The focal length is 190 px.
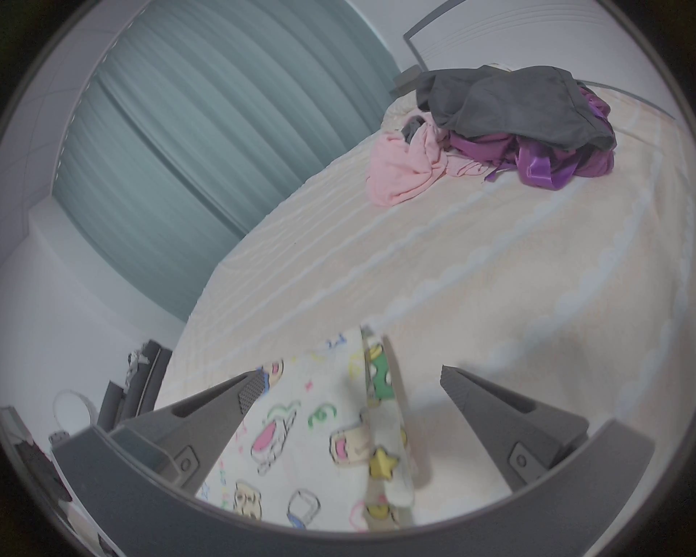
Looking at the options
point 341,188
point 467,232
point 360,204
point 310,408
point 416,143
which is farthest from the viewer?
point 341,188

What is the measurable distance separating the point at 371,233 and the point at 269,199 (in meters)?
1.303

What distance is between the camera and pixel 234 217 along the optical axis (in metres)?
1.302

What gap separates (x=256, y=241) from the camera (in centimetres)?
77.5

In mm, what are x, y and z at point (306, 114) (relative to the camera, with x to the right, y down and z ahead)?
(-268, -1084, 975)

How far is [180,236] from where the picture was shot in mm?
1254

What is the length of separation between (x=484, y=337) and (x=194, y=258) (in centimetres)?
197.5

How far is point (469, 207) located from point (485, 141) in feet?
0.325

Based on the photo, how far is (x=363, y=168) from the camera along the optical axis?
51.2 centimetres

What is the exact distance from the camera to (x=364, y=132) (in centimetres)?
110.3

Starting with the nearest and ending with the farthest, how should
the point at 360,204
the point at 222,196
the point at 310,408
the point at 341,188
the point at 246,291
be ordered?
the point at 310,408 < the point at 360,204 < the point at 246,291 < the point at 341,188 < the point at 222,196

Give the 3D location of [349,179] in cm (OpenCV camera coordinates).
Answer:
(0.6, -29.3, 51.2)

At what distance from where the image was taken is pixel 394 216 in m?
0.252

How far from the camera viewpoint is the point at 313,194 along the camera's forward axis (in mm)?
667

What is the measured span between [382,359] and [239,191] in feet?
4.982

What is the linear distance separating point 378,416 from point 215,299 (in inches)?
29.06

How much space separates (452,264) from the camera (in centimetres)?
15.4

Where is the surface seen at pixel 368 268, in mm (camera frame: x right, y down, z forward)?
(24, -13, 219)

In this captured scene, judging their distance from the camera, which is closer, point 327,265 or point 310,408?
point 310,408

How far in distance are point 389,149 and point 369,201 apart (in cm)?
9.9

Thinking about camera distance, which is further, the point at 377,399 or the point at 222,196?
the point at 222,196

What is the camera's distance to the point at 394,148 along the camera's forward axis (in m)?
0.268

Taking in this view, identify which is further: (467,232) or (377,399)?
(467,232)
